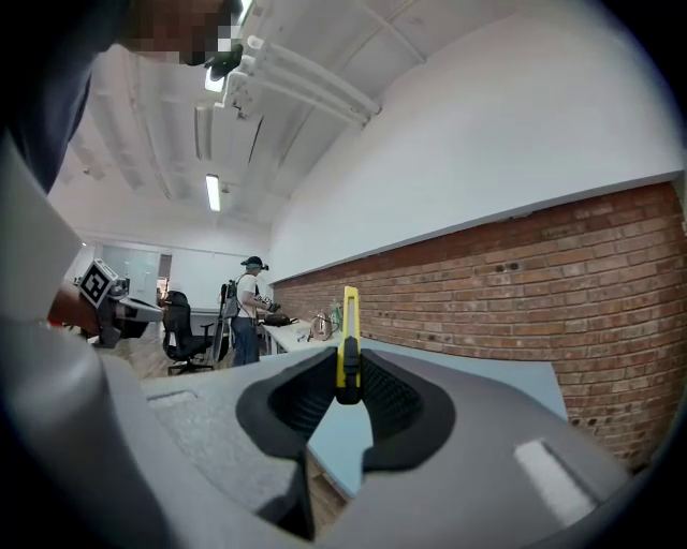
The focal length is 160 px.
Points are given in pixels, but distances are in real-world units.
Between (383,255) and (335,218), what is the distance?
2.084ft

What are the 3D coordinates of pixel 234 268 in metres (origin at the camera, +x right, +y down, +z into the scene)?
(-2.725, -0.143, 3.431)

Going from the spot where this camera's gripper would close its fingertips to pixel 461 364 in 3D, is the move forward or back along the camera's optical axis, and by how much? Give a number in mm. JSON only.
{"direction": "forward", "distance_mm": 500}

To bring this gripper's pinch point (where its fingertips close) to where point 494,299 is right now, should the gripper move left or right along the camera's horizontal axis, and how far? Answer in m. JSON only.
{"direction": "right", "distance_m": 0.680}

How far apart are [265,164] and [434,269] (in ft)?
8.924

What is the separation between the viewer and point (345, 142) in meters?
1.500

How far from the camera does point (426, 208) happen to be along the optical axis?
775mm

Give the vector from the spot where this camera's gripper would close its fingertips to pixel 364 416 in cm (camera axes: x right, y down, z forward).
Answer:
(5.1, 34.8, 26.6)

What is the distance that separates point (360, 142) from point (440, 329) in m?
1.669

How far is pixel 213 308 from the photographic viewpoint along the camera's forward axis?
118.15 inches

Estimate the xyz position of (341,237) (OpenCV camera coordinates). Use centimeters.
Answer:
(-5.8, -31.9, 137.6)

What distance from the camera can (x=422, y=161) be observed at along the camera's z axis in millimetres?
789

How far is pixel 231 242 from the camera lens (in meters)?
3.425

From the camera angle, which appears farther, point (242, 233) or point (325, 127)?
point (242, 233)

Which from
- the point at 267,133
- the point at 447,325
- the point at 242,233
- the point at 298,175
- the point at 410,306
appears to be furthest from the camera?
the point at 242,233

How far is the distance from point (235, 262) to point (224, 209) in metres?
1.272

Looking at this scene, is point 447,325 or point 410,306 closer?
point 447,325

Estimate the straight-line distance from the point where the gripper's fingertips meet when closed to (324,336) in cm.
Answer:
113.3

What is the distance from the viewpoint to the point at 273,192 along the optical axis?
2748 millimetres

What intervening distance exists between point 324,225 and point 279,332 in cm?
115.1

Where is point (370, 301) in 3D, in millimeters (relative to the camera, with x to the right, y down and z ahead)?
(171, 211, 1238)

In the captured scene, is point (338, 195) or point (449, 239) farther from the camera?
point (338, 195)

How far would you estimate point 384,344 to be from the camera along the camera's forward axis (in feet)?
3.432

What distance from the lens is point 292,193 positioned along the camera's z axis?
2804 millimetres

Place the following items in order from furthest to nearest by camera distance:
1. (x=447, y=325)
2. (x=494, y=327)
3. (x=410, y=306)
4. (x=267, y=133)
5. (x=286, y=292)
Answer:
(x=286, y=292), (x=267, y=133), (x=410, y=306), (x=447, y=325), (x=494, y=327)

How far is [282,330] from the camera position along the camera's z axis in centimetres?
149.3

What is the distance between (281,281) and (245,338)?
189.4 centimetres
